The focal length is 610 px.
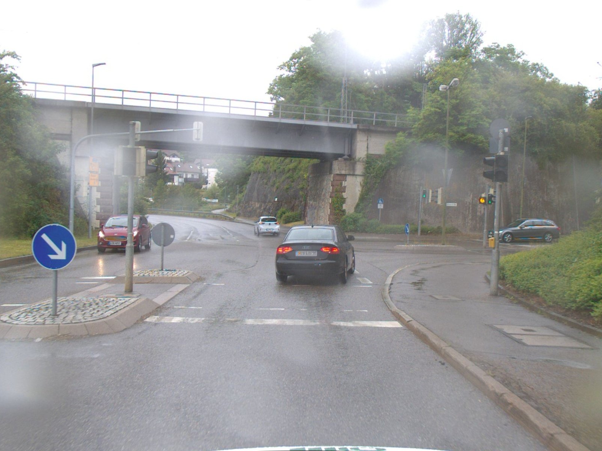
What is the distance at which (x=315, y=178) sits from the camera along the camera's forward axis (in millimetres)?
53834

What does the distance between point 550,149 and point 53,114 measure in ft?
117

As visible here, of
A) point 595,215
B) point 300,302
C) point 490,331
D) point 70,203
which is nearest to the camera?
point 490,331

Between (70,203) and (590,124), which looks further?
(590,124)

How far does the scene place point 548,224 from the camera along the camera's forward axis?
39312 millimetres

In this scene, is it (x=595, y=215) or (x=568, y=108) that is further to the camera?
(x=568, y=108)

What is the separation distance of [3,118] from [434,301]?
29.1 meters

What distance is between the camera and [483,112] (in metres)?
43.5

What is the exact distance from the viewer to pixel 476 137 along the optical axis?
4279cm

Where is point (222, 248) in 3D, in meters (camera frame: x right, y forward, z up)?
(-3.89, 30.32, -1.12)

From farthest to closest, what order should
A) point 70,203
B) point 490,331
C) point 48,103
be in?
point 48,103, point 70,203, point 490,331

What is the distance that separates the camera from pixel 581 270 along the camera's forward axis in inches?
423

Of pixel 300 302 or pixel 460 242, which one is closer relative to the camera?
pixel 300 302

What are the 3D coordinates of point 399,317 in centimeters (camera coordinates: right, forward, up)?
(159, 983, -143)

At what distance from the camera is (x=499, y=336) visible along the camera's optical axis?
796cm

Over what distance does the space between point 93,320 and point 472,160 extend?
39.5 m

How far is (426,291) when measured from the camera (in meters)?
13.5

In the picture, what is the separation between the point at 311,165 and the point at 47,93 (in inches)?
910

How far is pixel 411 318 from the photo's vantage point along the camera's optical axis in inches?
371

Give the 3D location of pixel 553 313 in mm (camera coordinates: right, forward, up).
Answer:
(4138, 9920, -1372)

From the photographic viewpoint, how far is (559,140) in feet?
144

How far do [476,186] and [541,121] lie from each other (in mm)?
6434

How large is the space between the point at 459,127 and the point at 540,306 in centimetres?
3386
